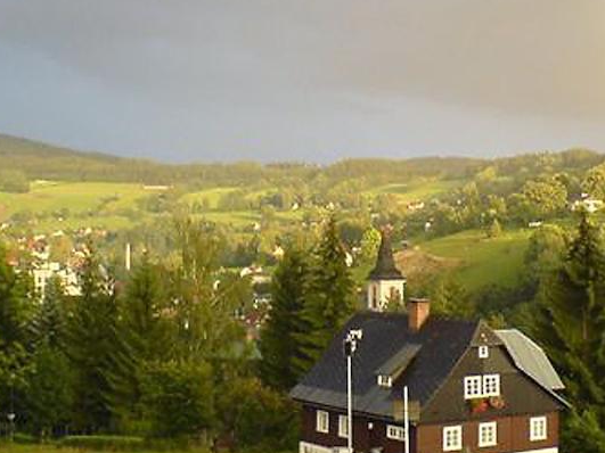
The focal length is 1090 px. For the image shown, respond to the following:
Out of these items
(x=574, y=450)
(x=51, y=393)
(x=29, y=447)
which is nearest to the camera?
(x=29, y=447)

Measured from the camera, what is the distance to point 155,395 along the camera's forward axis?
47.8m

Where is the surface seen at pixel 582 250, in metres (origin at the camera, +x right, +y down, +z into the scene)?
(16.08, 1.43, 61.25)

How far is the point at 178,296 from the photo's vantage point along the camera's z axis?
228ft

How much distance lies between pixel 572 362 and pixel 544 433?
260 inches

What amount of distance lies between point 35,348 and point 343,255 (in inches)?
799

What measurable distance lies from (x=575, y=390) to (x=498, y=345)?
836 centimetres

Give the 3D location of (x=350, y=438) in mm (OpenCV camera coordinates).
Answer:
(2078, 9117, 46877)

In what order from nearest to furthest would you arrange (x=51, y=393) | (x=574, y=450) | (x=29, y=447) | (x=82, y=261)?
(x=29, y=447)
(x=574, y=450)
(x=51, y=393)
(x=82, y=261)

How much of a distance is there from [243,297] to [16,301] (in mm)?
27823

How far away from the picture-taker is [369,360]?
56.3 metres

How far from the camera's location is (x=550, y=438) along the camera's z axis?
175 feet

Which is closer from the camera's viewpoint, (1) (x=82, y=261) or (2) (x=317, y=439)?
(2) (x=317, y=439)

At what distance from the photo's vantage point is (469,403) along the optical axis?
51.2 m

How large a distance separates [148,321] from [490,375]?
23.1m

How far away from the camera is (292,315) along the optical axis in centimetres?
7223

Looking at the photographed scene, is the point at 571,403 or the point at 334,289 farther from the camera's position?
the point at 334,289

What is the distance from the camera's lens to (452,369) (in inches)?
2014

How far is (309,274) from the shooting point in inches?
2891

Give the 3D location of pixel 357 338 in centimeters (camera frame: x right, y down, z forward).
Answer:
(286, 583, 5650)

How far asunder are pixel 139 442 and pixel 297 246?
1111 inches

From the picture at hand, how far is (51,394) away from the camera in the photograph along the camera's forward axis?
211ft

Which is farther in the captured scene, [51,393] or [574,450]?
[51,393]
